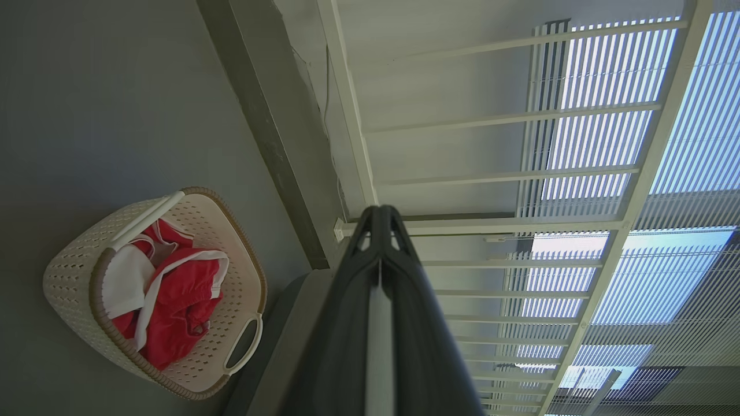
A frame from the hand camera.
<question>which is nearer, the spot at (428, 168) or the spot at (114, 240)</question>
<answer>The spot at (114, 240)</answer>
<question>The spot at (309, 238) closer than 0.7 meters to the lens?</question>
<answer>Nope</answer>
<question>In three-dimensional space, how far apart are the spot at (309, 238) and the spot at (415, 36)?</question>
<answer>0.737 meters</answer>
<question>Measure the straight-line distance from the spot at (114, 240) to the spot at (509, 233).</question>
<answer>1.148 meters</answer>
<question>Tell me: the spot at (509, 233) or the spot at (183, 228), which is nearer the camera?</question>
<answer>The spot at (183, 228)</answer>
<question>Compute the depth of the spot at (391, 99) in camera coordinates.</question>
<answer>1.041 meters</answer>
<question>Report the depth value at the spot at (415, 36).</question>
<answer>0.869 meters</answer>
